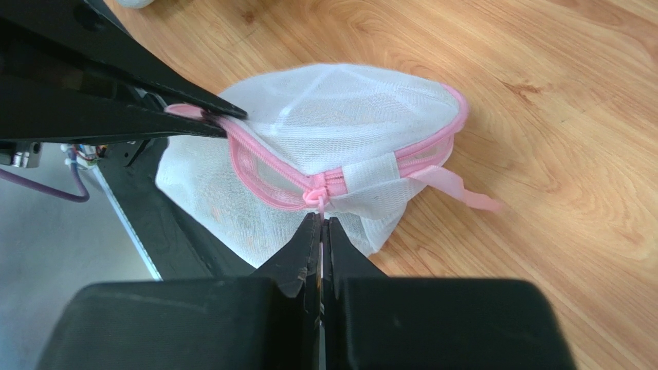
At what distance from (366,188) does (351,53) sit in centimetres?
17.5

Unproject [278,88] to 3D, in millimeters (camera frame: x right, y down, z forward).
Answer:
(-26, -55, 190)

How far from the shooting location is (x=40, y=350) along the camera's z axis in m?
0.441

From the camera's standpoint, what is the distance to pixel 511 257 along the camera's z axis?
21.9 centimetres

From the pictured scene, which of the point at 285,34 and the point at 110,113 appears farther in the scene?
the point at 285,34

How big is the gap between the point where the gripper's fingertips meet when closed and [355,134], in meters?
0.045

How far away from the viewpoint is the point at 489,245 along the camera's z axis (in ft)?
0.739

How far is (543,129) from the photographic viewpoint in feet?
0.713

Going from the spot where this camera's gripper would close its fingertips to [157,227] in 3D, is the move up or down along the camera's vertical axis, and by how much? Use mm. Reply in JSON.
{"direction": "down", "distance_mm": 31}

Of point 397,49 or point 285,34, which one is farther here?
point 285,34

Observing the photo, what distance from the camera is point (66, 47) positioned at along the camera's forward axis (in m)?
0.105

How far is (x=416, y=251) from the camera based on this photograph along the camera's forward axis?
0.807 feet

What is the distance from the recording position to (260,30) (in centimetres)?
32.9

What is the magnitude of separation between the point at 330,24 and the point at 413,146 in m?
0.190

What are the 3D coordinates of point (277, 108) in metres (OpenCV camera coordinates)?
(-0.025, -0.040, 0.177)

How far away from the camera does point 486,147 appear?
0.232 m

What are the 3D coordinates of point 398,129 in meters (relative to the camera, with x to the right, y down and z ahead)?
(0.036, -0.026, 0.161)

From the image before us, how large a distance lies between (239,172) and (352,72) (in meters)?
0.088

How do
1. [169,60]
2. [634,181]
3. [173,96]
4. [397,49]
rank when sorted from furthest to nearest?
[169,60] > [397,49] > [634,181] > [173,96]

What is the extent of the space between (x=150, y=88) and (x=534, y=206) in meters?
0.231

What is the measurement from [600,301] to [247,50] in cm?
34.7

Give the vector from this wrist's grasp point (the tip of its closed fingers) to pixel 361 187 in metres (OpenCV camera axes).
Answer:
(0.017, -0.016, 0.001)

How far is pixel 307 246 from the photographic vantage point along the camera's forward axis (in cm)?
10.4

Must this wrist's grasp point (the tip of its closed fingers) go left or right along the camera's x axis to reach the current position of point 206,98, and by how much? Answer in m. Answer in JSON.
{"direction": "left", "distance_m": 0.054}

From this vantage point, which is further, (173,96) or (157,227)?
(157,227)

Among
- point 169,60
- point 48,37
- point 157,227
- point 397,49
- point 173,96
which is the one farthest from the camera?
point 169,60
